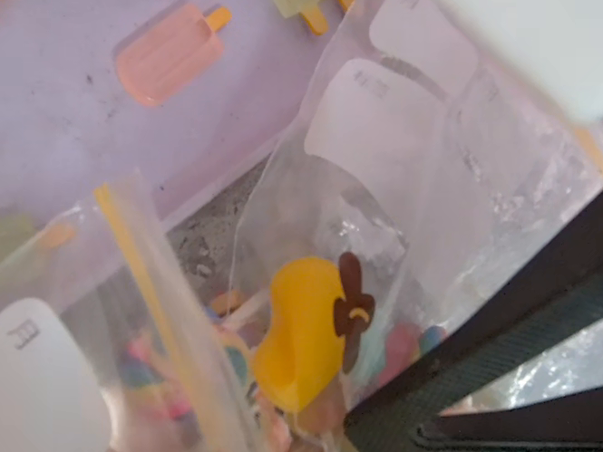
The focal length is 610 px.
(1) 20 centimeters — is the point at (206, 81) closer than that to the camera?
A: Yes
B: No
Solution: A
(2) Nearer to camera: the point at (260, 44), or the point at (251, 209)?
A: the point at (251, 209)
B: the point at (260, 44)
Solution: A
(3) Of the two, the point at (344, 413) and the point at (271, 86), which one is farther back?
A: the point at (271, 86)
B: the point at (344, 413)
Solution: A
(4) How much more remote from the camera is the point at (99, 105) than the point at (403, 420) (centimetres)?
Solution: 2.7 centimeters
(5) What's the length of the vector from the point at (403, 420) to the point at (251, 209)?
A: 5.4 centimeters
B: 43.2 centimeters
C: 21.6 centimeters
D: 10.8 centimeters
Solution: A
